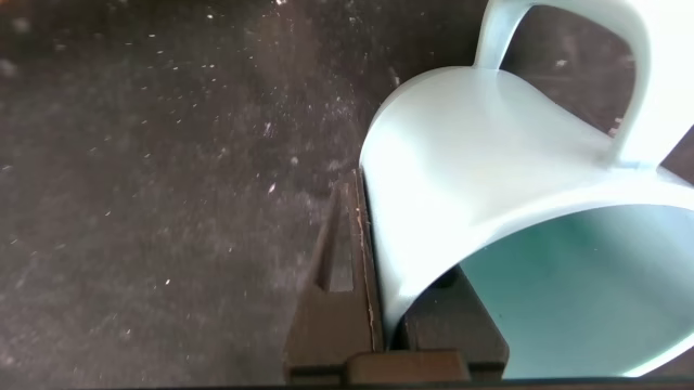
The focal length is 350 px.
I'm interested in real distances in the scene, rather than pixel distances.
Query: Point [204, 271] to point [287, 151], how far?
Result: 80 mm.
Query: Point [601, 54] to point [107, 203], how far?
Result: 234 mm.
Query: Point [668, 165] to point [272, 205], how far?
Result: 224 mm.
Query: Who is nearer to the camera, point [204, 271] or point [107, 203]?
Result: Point [107, 203].
